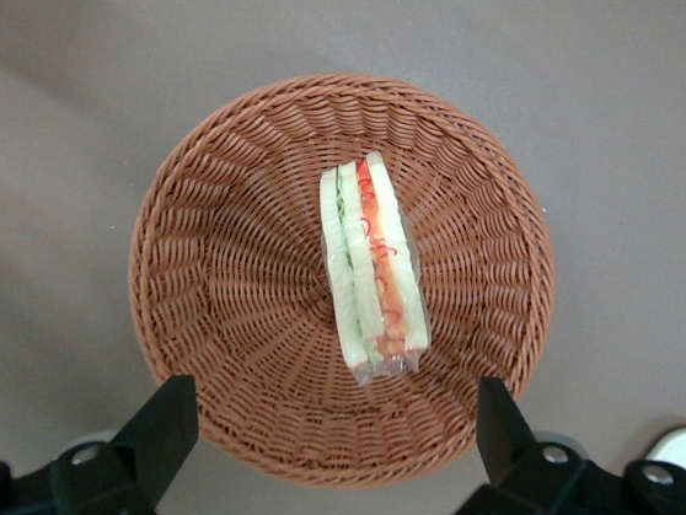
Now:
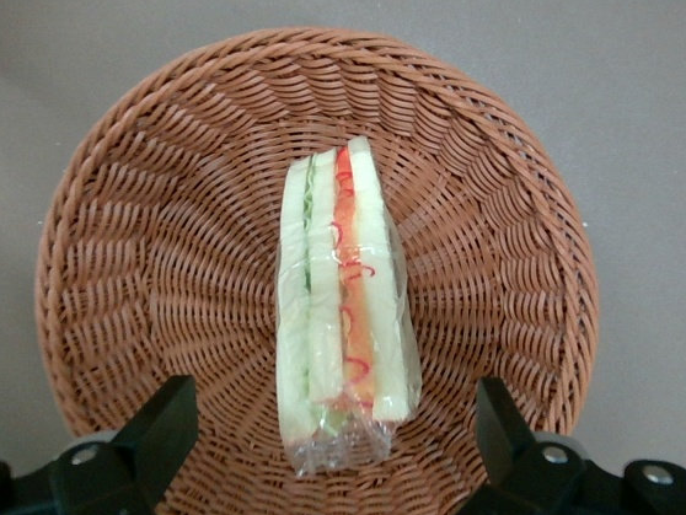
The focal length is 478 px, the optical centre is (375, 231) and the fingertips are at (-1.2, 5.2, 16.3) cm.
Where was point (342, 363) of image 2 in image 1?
[382, 313]
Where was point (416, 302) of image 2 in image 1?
[420, 275]
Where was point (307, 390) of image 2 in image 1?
[361, 332]
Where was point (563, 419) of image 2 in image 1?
[532, 352]
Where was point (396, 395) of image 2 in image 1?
[421, 332]
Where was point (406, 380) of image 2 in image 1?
[425, 324]
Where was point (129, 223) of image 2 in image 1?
[194, 224]
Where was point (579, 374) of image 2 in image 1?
[542, 320]
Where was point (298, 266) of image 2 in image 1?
[341, 250]
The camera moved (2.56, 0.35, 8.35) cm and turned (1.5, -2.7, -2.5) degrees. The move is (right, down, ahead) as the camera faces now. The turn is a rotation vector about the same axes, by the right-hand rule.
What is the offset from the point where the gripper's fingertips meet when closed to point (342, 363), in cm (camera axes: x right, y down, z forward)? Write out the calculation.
In image 1: (382, 313)
Lens distortion: small
With the camera's turn undone = (382, 313) rotated by (-1.5, 2.7, 2.5) degrees = (401, 327)
Shift in x = 401 - 342 = 59 px
Pixels from centre = 401 - 375 = 26 px
Depth = (focal length × move right - pixels from centre × move ahead) / shift = (478 × 2.56 - 26 × 8.35) / 59 = (1223.68 - 217.1) / 59 = 1006.58 / 59 = 17.1 cm
Right of the camera = (x - centre x) × depth / focal length = (342 - 375) × 17.1 / 478 = -1.2 cm
Down from the camera = (y - centre y) × depth / focal length = (363 - 231) × 17.1 / 478 = 4.7 cm
Offset = (right, down, depth) - fingertips = (-1.2, 4.7, 17.1) - (-1.2, 5.2, 16.3) = (0.0, -0.5, 0.8) cm
Is that point where the fingertips would close? maybe
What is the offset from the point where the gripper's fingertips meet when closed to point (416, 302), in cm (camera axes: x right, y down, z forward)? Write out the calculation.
In image 1: (420, 275)
Lens distortion: small
With the camera's turn undone = (420, 275) rotated by (-1.5, 2.7, 2.5) degrees = (441, 290)
Shift in x = 441 - 416 = 25 px
Pixels from centre = 441 - 375 = 66 px
Depth = (focal length × move right - pixels from centre × move ahead) / shift = (478 × 2.56 - 66 × 8.35) / 25 = (1223.68 - 551.1) / 25 = 672.58 / 25 = 26.9 cm
Right of the camera = (x - centre x) × depth / focal length = (416 - 375) × 26.9 / 478 = 2.3 cm
Down from the camera = (y - centre y) × depth / focal length = (302 - 231) × 26.9 / 478 = 4.0 cm
Offset = (right, down, depth) - fingertips = (2.3, 4.0, 26.9) - (-1.2, 5.2, 16.3) = (3.5, -1.2, 10.6) cm
Is that point where the fingertips would close? no
